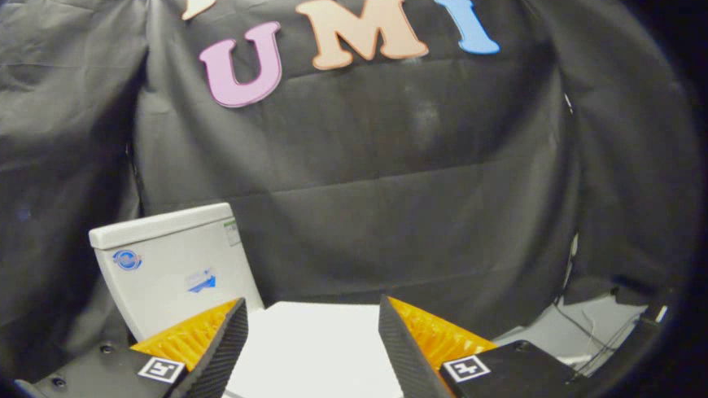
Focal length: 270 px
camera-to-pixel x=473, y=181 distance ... 29in.
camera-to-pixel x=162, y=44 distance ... 26in.
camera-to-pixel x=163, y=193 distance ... 29in.
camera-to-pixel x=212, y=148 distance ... 29in.
